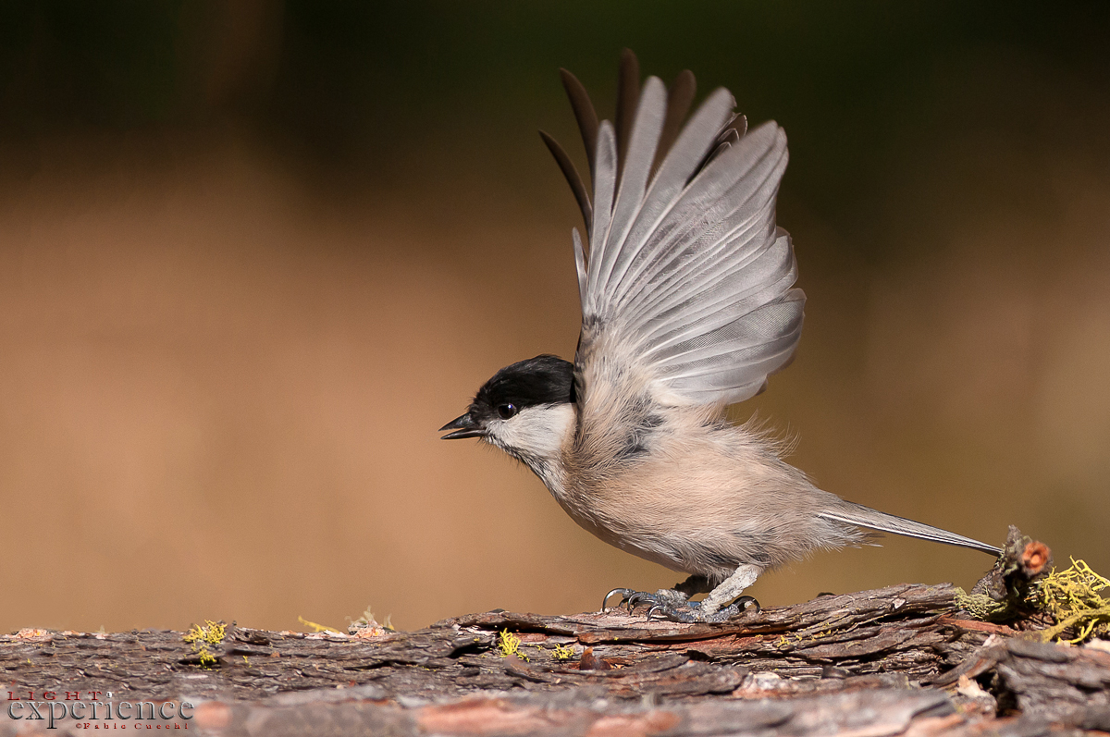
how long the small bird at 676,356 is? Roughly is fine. roughly 11cm
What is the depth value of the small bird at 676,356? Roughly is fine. roughly 19cm
